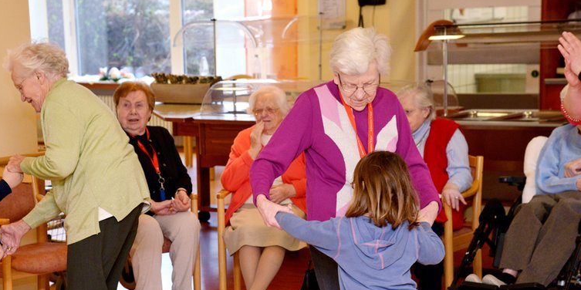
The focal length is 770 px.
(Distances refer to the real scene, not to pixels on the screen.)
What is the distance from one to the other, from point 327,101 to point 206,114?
314cm

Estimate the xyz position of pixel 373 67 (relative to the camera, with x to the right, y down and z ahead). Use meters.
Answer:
(0.25, -0.24, 2.36)

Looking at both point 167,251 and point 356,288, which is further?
point 167,251

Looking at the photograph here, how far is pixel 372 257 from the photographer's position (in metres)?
2.22

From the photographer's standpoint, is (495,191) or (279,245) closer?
(279,245)

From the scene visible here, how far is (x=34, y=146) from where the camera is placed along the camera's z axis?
3923 millimetres

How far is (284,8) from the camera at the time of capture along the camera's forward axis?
7.90 metres

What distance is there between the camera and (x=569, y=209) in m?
3.24

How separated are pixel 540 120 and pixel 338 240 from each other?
287 cm

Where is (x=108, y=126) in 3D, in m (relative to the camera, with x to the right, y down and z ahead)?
(-0.62, -0.06, 2.63)

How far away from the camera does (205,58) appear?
9.39 m

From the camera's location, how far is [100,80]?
384 inches

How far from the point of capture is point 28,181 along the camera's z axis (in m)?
3.53

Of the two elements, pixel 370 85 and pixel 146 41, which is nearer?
pixel 370 85

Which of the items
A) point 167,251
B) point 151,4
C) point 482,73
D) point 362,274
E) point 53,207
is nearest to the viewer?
point 362,274

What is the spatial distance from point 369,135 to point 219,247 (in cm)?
139

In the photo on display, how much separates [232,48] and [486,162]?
463 cm

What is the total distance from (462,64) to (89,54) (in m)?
5.56

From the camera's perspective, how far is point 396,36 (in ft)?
23.9

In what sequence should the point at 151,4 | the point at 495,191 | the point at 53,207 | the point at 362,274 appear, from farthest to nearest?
the point at 151,4, the point at 495,191, the point at 53,207, the point at 362,274

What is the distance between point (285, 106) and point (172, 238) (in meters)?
0.90

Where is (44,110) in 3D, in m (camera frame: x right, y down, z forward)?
(-0.81, -0.11, 2.54)

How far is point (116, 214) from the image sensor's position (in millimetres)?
2647
